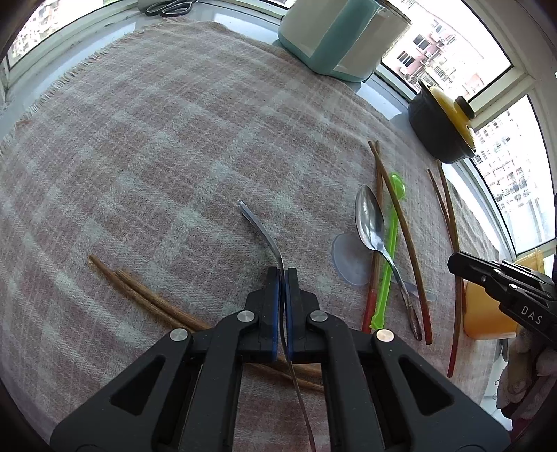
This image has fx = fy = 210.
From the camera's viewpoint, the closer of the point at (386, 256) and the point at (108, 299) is the point at (108, 299).
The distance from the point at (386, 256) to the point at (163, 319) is 0.16 m.
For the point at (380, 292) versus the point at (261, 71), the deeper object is the point at (261, 71).
